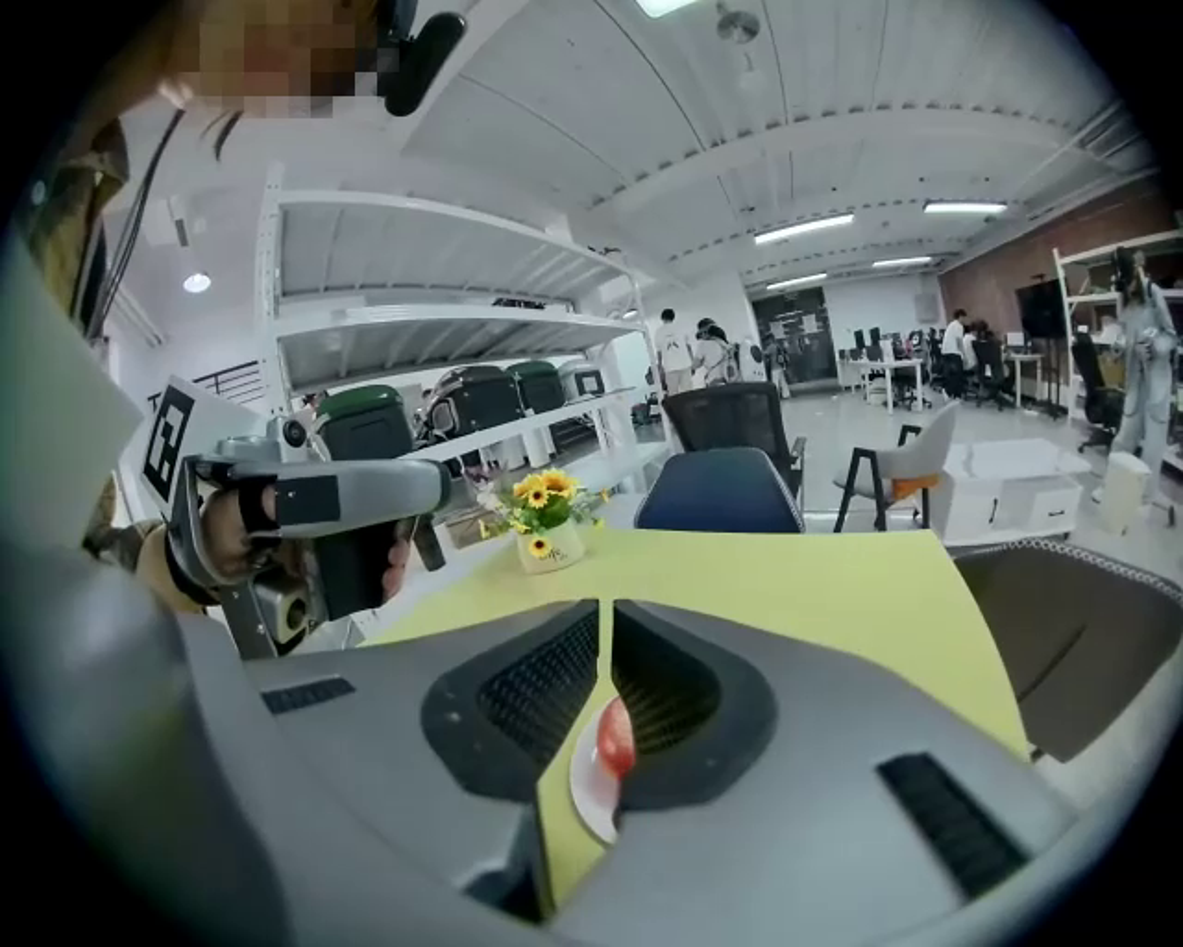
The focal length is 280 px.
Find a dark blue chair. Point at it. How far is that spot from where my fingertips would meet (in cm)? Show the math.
Where the fingertips would meet: pixel (581, 595), depth ≈ 10.7 cm
Dark blue chair: pixel (719, 494), depth ≈ 70.3 cm
Forward = object depth − fingertip depth = 70.3 − 10.7 = 59.6 cm
Right of the fingertips ≈ 32.8 cm
Down from the fingertips ≈ 2.7 cm
Distance = √(forward² + right² + down²) = √(59.6² + 32.8² + 2.7²) = 68.1 cm
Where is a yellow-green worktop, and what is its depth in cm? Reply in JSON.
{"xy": [793, 572], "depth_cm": 32.0}
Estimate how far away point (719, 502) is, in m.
0.70
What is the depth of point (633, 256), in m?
3.06
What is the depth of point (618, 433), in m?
2.30
